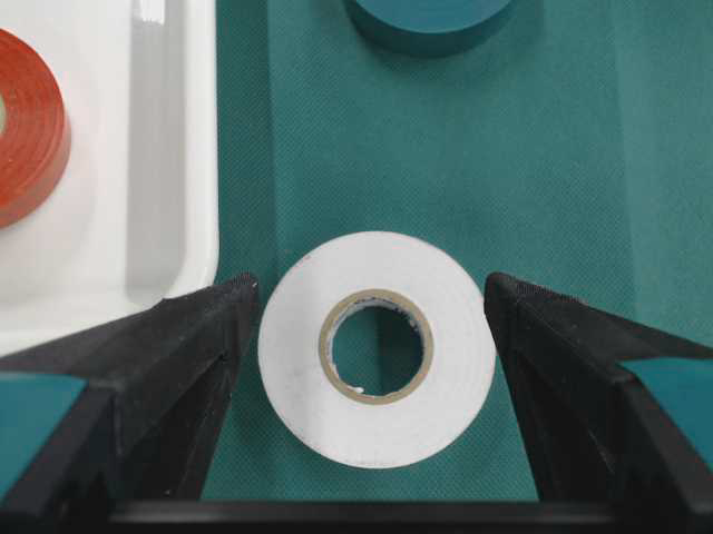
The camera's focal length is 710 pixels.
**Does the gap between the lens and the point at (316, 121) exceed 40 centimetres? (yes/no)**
no

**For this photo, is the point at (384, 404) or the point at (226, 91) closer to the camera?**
the point at (384, 404)

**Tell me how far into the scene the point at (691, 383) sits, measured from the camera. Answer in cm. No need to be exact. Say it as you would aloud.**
nine centimetres

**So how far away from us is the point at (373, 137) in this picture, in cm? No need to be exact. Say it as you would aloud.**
twenty-six centimetres

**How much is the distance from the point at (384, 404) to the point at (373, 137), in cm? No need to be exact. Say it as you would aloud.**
ten centimetres

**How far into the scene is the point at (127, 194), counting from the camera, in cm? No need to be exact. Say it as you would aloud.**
twenty-six centimetres

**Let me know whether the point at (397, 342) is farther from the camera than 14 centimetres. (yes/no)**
yes

